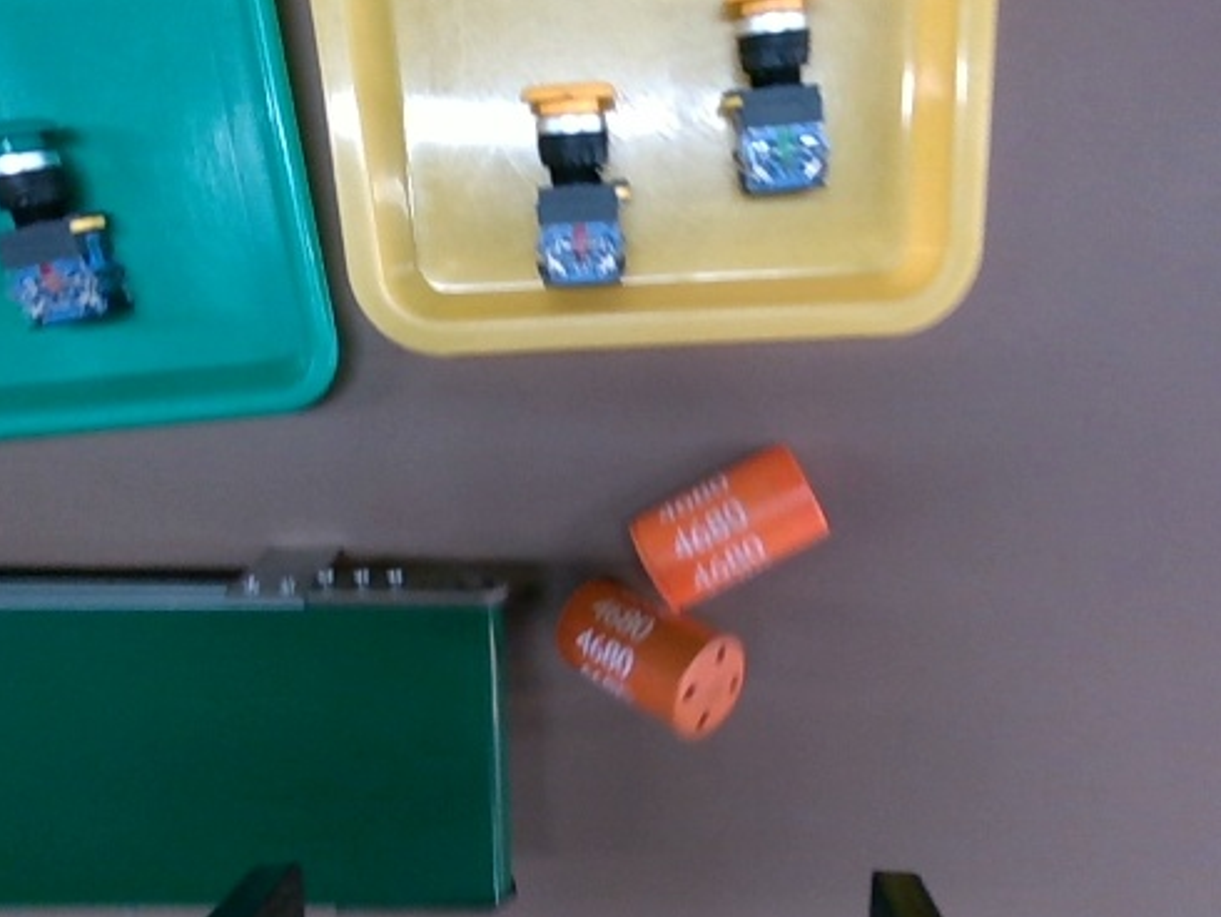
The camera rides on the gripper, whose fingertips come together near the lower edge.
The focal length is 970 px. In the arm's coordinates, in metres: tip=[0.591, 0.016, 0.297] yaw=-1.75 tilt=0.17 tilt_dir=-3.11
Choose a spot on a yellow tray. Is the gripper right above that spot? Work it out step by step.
Yellow tray: pixel (434, 31)
Spot straight below the gripper: (605, 492)
Error right in the picture ≈ -0.065 m
Error up in the picture ≈ 0.199 m
Picture right, in the arm's axes = (cos(yaw), sin(yaw)) = (cos(-1.75), sin(-1.75)) = (-0.178, -0.984)
Picture up, in the arm's axes = (-sin(yaw), cos(yaw)) = (0.984, -0.178)
Move = error right × picture right + error up × picture up = -0.065 × (-0.178, -0.984) + 0.199 × (0.984, -0.178) = (0.207, 0.029) m
New position = tip + move = (0.591, 0.016) + (0.207, 0.029) = (0.798, 0.045) m
Length of the move = √(0.207² + 0.029²) = 0.209 m
Lined up (within 0.02 m)? 0.209 ≥ 0.02, so no
